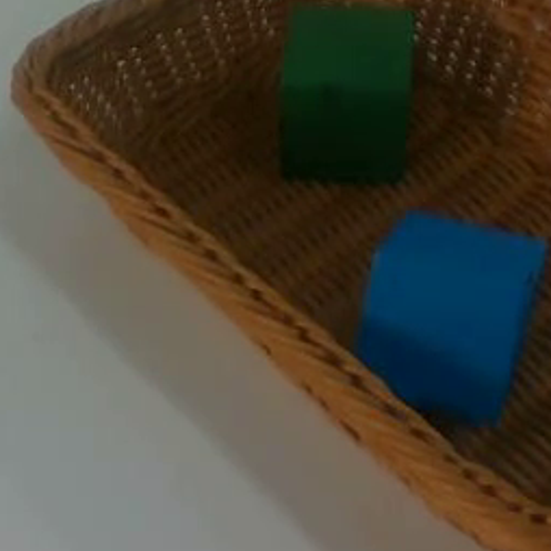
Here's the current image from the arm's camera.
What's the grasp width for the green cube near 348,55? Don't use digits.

five centimetres

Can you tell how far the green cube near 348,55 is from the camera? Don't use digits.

fifty-one centimetres

